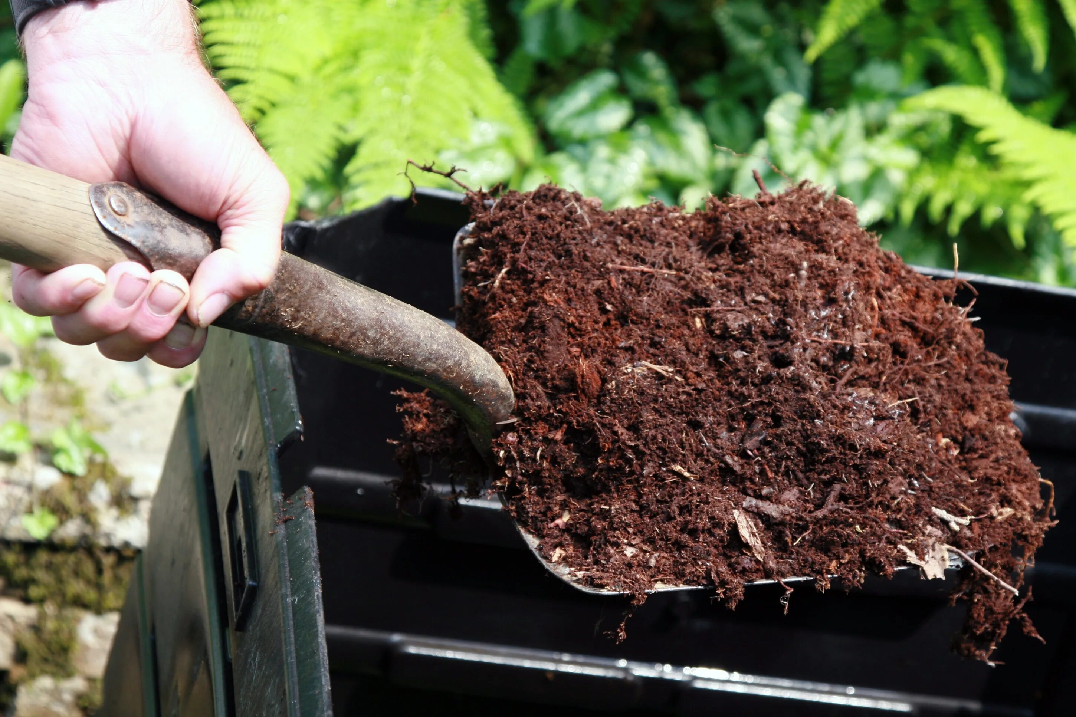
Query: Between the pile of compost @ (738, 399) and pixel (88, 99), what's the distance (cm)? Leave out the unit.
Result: 32.1
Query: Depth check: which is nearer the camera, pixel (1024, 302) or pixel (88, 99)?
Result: pixel (88, 99)
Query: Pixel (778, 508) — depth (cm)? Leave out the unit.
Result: 50.2
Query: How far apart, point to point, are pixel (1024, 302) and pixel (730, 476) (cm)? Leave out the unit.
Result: 26.8
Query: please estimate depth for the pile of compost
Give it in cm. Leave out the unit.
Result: 51.2
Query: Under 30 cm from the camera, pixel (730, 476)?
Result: no
